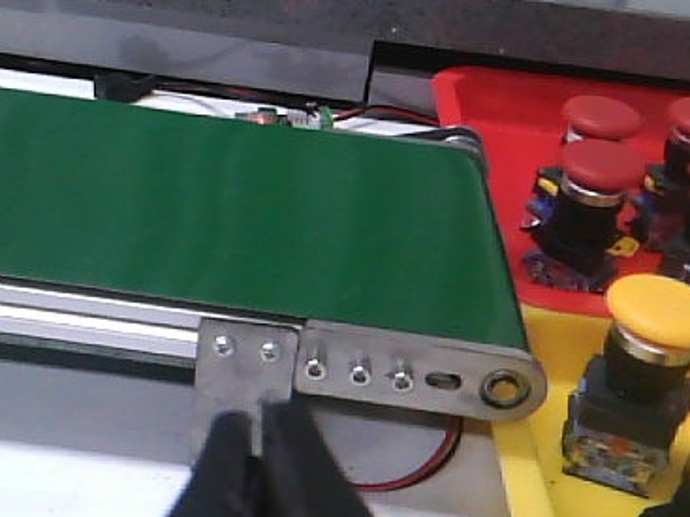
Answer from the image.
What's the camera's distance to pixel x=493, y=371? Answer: about 307 mm
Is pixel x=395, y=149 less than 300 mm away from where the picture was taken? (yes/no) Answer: no
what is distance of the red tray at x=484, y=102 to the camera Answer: about 608 mm
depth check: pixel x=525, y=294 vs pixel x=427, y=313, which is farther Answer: pixel x=525, y=294
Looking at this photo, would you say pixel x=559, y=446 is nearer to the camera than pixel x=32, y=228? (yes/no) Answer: no
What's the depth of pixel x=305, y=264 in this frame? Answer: about 331 mm
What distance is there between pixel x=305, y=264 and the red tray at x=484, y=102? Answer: about 313 mm
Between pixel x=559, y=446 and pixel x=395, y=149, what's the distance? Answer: about 144 mm
